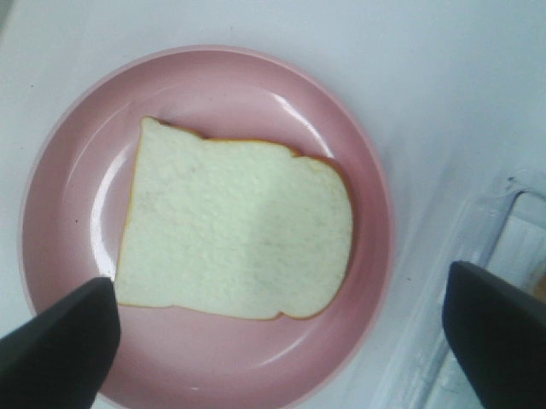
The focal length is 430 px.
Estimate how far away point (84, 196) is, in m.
0.264
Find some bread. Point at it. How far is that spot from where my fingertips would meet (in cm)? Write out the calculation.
Where the fingertips would meet: pixel (273, 300), depth ≈ 12.0 cm
Bread: pixel (240, 225), depth ≈ 24.5 cm
Forward = object depth - fingertip depth = 24.5 - 12.0 = 12.5 cm
Right of the fingertips ≈ -1.9 cm
Down from the fingertips ≈ -1.1 cm
Distance = √(forward² + right² + down²) = √(12.5² + (-1.9)² + (-1.1)²) = 12.7 cm
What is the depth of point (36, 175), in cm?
24.1
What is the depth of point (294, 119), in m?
0.261
